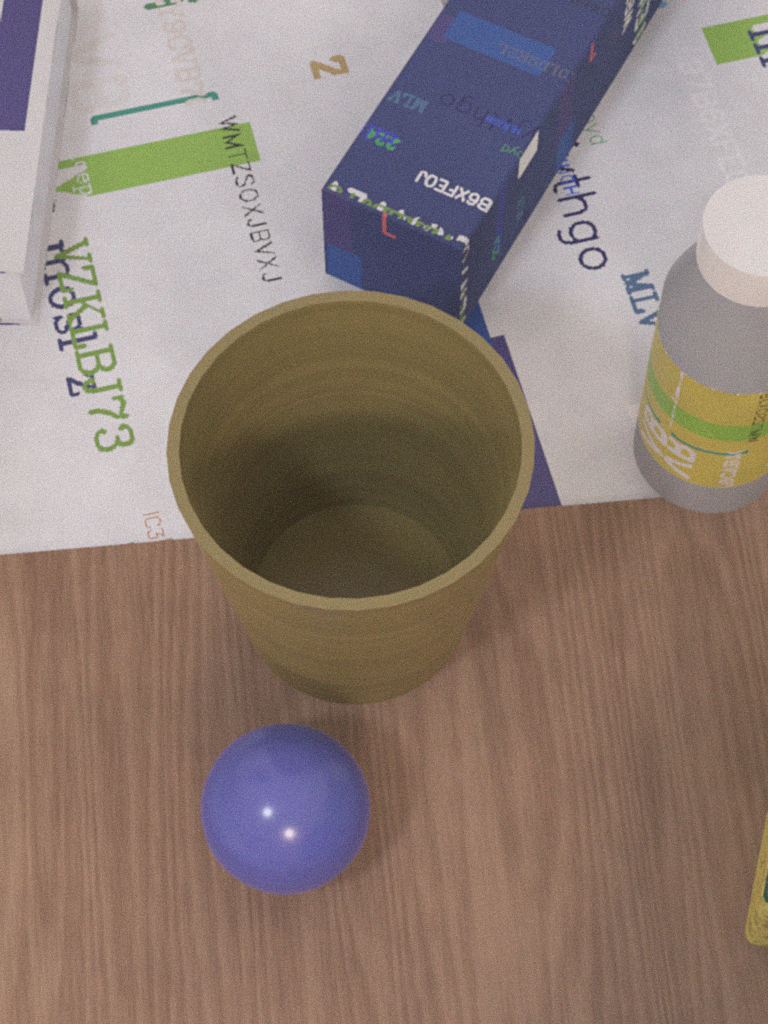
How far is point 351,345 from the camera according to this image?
1.803 feet

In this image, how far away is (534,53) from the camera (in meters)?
0.630

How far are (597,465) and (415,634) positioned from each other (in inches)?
4.41

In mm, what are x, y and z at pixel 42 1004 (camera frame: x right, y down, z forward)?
(-86, 124, 541)

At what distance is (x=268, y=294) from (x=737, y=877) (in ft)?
0.725

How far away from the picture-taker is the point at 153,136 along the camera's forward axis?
0.671 m

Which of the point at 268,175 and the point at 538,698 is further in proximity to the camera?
the point at 268,175

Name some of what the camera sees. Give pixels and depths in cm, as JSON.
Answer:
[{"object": "cup", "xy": [351, 484], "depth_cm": 59.6}]

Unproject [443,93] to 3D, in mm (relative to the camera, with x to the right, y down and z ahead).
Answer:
(17, -121, 623)

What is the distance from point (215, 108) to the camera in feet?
2.217

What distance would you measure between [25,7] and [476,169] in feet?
0.510

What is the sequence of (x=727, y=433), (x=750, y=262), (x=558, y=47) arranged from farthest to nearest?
1. (x=558, y=47)
2. (x=727, y=433)
3. (x=750, y=262)

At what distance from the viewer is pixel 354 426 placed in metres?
0.576

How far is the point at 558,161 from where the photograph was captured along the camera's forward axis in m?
0.658

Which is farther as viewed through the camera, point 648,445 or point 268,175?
point 268,175

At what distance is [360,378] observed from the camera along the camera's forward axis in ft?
1.836

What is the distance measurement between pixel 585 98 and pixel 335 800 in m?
0.246

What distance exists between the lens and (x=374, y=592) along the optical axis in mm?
590
